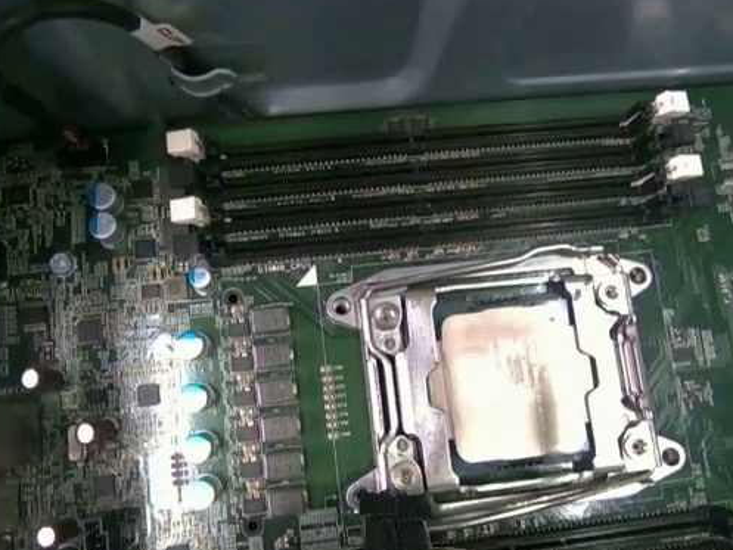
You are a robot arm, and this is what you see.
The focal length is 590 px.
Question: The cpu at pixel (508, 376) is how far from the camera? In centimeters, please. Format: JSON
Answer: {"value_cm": 17.2}

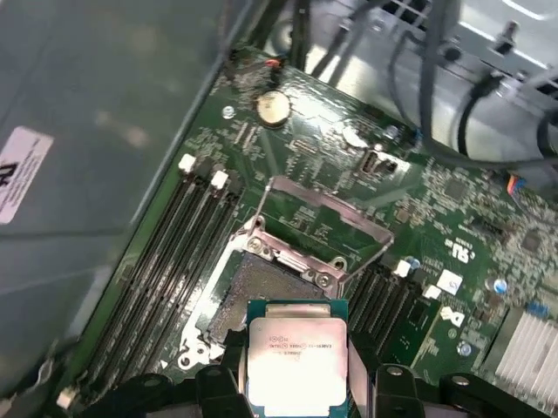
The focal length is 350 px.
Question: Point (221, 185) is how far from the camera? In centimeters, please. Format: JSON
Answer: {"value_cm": 19.4}

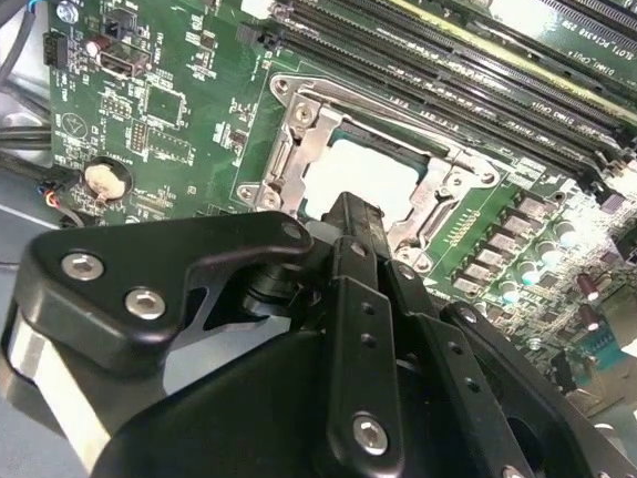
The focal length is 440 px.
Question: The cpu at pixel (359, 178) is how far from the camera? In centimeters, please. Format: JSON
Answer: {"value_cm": 19.0}

